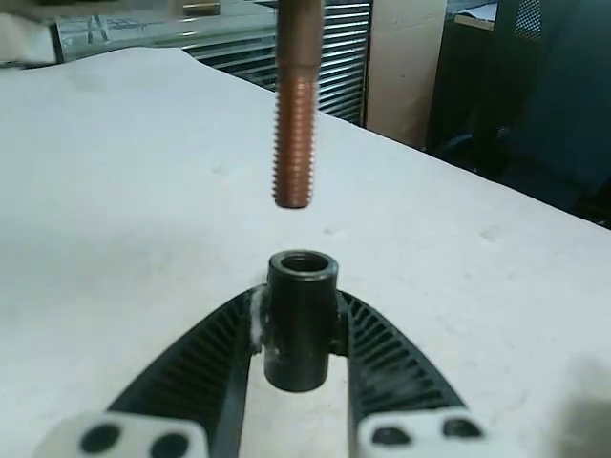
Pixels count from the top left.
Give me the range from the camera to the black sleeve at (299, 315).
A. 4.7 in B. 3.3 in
A
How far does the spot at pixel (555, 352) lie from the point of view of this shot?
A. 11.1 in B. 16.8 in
A
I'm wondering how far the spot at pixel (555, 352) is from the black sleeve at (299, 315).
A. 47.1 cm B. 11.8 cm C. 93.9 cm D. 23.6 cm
D
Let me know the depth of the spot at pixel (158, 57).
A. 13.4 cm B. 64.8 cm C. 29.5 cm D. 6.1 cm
B
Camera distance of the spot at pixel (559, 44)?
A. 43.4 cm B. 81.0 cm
A
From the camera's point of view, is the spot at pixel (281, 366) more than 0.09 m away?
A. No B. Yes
B
